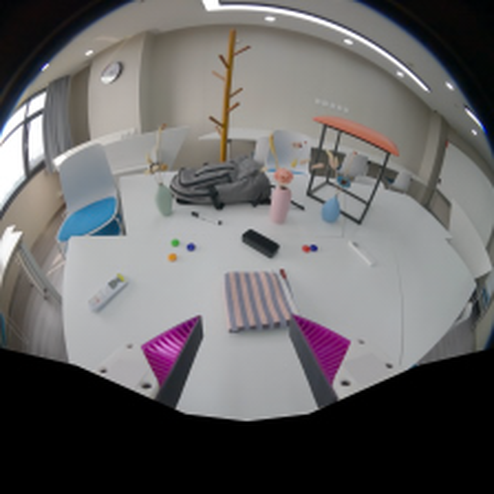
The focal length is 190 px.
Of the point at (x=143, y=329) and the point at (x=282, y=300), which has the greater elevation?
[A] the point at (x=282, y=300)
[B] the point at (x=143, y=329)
A

